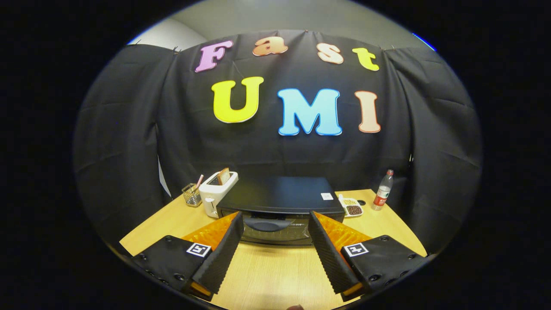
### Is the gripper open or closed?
It's open.

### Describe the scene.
A wooden table stands in front of a black cloth backdrop with colorful letters on it. On the table are a dark boxy object, a white toaster with bread, a holder with pens or similar items, and a bottle. Two gripper fingers with orange parts and square markers reach in from the bottom.

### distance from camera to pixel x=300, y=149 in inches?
Around 31.3 in.

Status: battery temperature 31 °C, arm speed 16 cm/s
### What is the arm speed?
The arm speed is 16 cm/s.

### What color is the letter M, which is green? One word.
Blue

